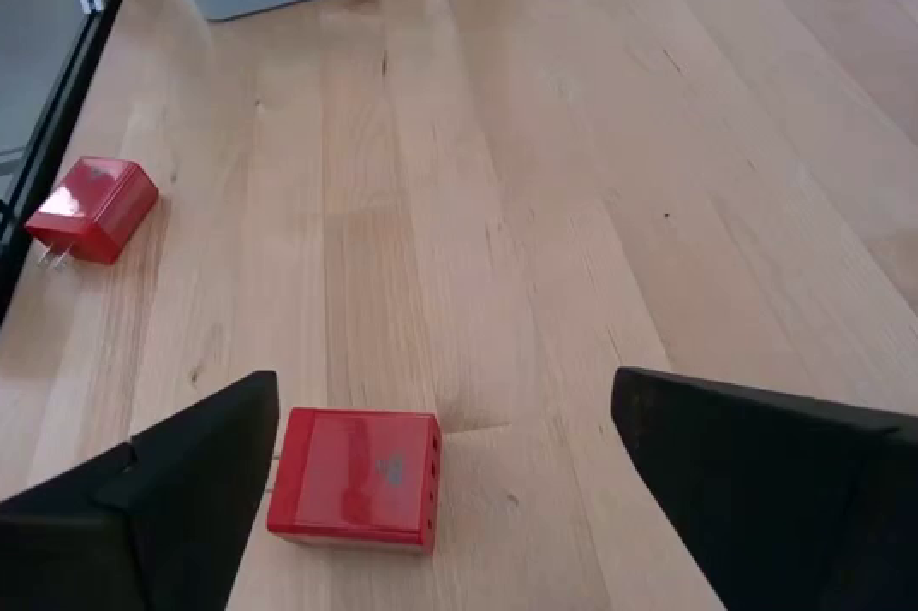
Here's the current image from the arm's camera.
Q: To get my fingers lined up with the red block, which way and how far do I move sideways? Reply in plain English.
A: Close to 0.027 m to the left.
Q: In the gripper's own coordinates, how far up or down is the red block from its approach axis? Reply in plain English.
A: Should be 0.069 m down.
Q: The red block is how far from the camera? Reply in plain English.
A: It's 0.192 m away.
